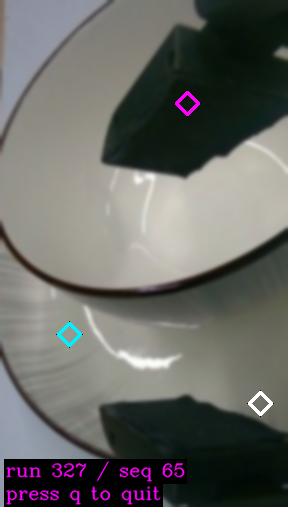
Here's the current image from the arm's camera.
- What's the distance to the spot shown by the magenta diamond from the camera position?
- 8.6 cm.
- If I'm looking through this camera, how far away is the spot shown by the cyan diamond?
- 16.9 cm.
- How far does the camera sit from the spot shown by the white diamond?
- 12.3 cm.
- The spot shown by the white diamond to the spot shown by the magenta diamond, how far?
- 8.8 cm.
